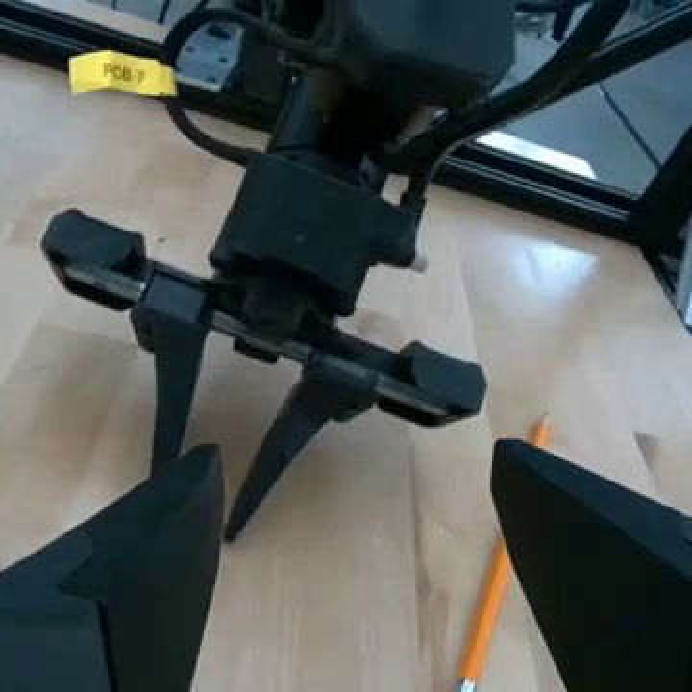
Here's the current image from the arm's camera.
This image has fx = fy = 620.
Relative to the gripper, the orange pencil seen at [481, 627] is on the right.
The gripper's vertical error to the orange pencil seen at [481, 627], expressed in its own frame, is 5.0 inches down.
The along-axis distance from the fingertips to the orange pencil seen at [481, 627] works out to 3.7 inches.
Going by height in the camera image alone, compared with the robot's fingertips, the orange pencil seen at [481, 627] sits lower.
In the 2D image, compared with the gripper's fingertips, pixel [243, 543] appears lower.
